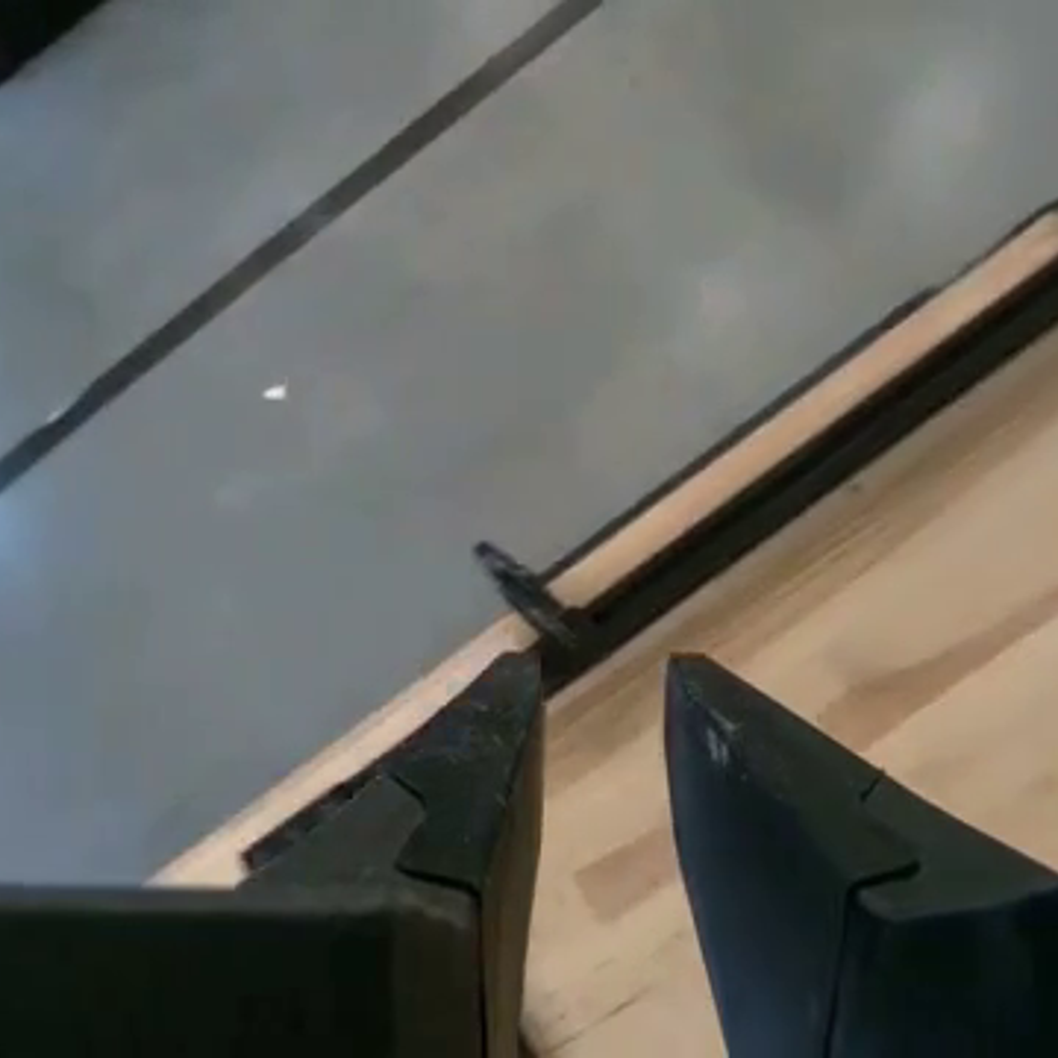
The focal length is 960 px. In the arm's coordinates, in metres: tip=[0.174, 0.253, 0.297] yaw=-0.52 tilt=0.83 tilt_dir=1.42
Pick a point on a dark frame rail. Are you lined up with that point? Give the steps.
Dark frame rail: pixel (868, 412)
Where the gripper would land, going straight down: (843, 876)
Offset right in the image ≈ 0.038 m
Offset up in the image ≈ 0.190 m
Image right, in the arm's axes = (cos(yaw), sin(yaw)) = (cos(-0.52), sin(-0.52)) = (0.868, -0.497)
Image up, in the arm's axes = (-sin(yaw), cos(yaw)) = (0.497, 0.868)
Move = offset right * image right + offset up * image up = 0.038 * (0.868, -0.497) + 0.190 * (0.497, 0.868) = (0.127, 0.146) m
Goal = tip + move = (0.174, 0.253) + (0.127, 0.146) = (0.301, 0.399) m
Distance to move = sqrt(0.127^2 + 0.146^2) = 0.194 m
Lined up (within 0.02 m)? 0.194 >= 0.02, so no
